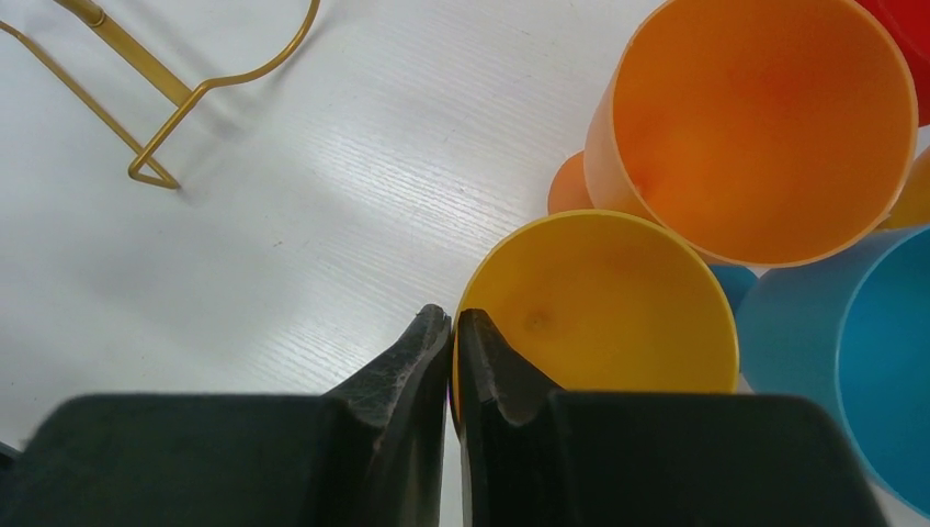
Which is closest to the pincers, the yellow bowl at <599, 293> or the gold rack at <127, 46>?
Relative to the fingertips, the closer of the yellow bowl at <599, 293> and the gold rack is the yellow bowl.

